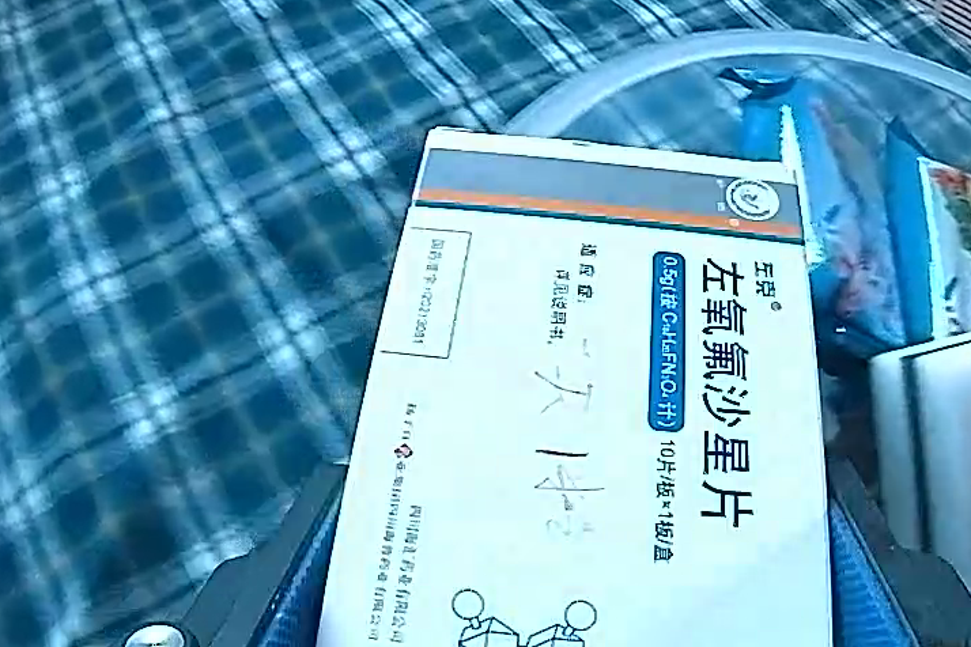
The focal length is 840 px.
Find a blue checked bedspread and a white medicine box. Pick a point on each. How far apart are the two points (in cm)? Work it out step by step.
Blue checked bedspread: at (38, 254), depth ≈ 18.5 cm
White medicine box: at (597, 460), depth ≈ 10.5 cm
Gap in the image plane ≈ 14.7 cm
Depth gap = 18.5 − 10.5 = 8.0 cm
Total distance = √(gap in the image plane² + depth gap²) = √(14.7² + 8.0²) = 16.7 cm
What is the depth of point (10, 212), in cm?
19.1
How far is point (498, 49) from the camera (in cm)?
25.3
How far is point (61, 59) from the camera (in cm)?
22.5
